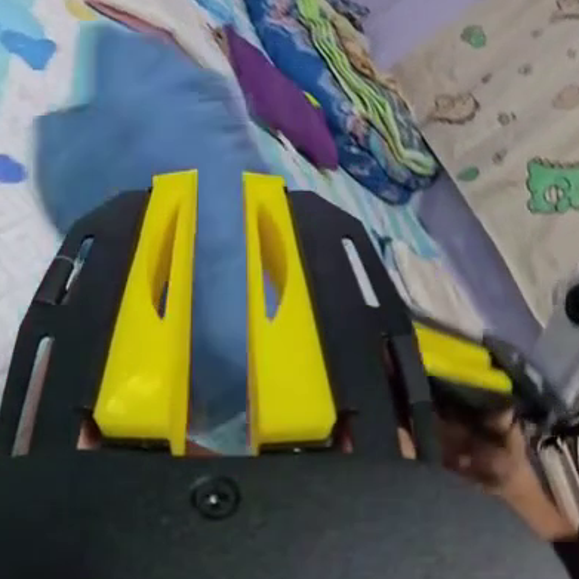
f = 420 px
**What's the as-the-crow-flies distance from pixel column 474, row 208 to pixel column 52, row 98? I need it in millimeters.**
They're about 1564 mm apart.

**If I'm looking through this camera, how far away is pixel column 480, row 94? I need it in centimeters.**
Approximately 165.5 cm.

